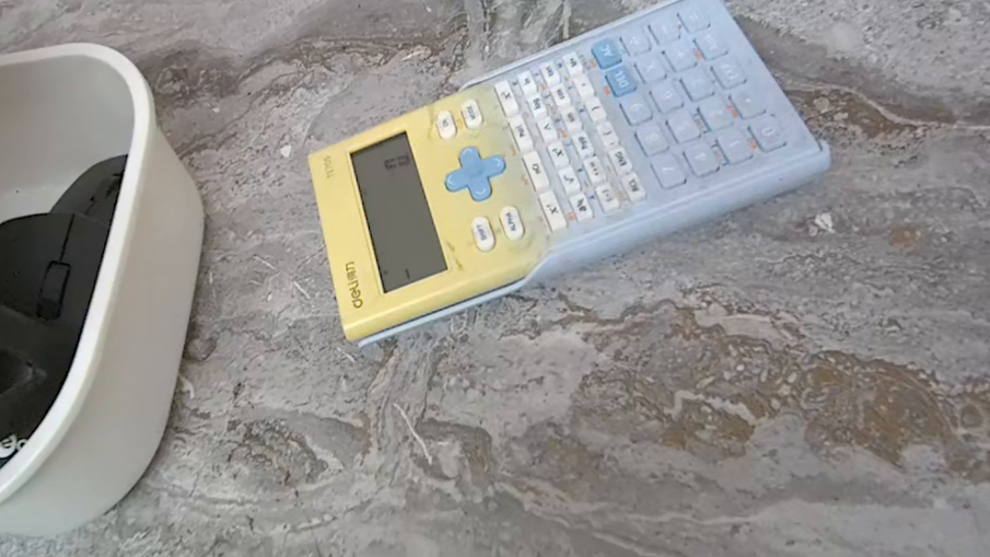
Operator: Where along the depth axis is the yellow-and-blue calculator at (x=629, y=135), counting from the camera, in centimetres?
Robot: About 25.3 centimetres.
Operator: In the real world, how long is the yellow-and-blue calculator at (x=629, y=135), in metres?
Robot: About 0.163 metres.
